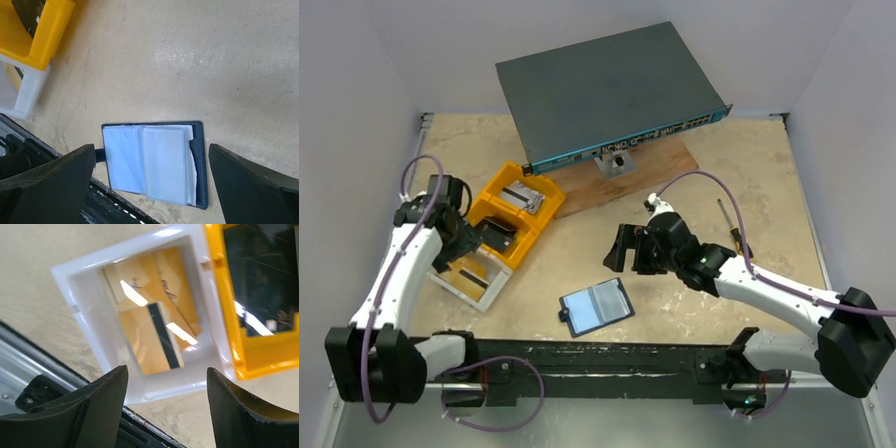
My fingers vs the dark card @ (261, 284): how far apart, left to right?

Right by 0.094 m

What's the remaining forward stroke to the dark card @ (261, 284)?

0.095 m

